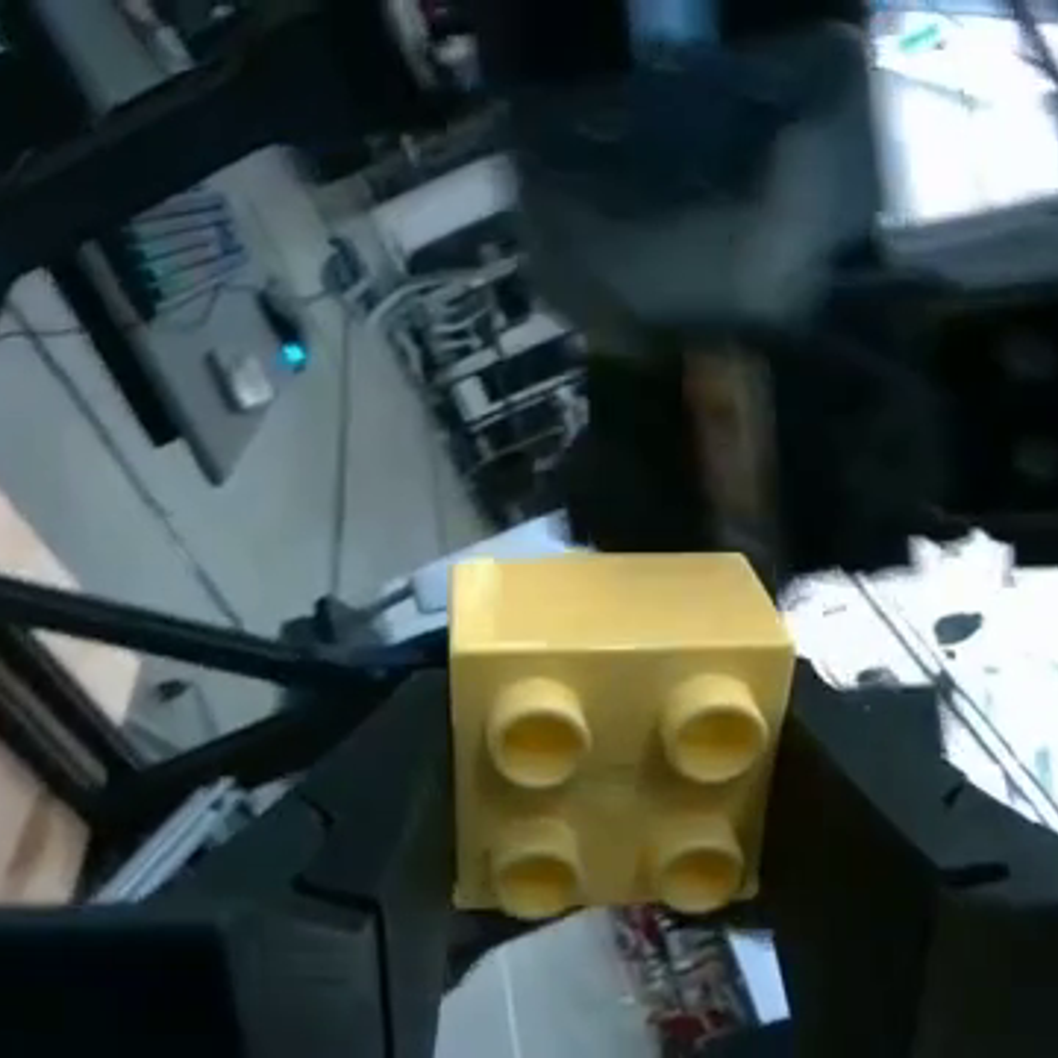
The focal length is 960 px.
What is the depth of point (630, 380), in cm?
17.4
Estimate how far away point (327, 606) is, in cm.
214.0
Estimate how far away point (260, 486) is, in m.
3.65
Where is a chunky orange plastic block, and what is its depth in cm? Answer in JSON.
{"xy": [621, 650], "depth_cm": 8.4}
